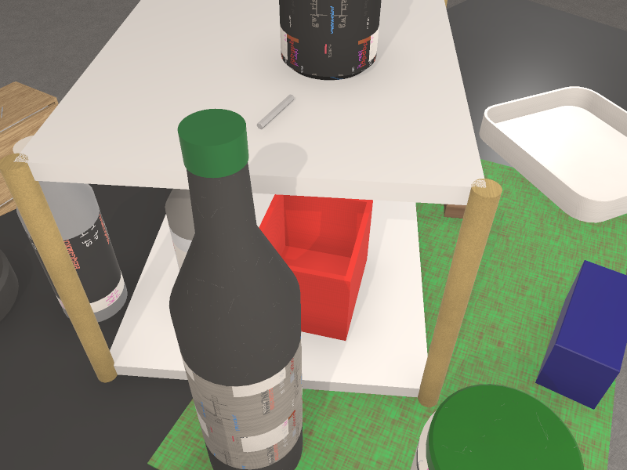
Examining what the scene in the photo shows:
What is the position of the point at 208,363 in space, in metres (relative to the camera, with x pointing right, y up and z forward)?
(-0.059, -0.071, 0.312)

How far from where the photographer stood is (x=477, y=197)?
0.32 meters

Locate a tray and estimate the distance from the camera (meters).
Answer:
(567, 146), 0.758 meters

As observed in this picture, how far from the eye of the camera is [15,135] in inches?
57.05

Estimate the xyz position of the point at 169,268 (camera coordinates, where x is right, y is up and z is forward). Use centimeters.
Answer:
(-14.8, -3.4, 57.7)

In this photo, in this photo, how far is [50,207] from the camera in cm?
45.2

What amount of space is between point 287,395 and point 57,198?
25.0 cm

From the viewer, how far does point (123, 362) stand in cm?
49.5

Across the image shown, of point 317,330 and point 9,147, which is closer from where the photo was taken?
point 317,330

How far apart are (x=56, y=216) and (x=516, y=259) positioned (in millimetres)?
457

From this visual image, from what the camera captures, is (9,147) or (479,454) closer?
(479,454)

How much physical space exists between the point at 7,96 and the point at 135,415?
136.2 cm

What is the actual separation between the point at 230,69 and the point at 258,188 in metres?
0.14

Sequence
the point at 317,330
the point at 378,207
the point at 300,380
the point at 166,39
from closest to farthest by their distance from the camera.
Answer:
1. the point at 300,380
2. the point at 166,39
3. the point at 317,330
4. the point at 378,207

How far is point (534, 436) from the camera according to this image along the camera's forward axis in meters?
0.31

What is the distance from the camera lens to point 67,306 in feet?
1.39

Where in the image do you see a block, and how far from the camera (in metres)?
(588, 337), 0.462 metres

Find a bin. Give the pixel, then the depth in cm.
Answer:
[322, 248], 58.7 cm

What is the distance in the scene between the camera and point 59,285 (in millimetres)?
407

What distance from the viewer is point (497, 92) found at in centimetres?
87.3

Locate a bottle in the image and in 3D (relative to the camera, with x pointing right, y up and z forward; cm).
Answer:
[236,309], at (-4.0, -3.8, 29.2)
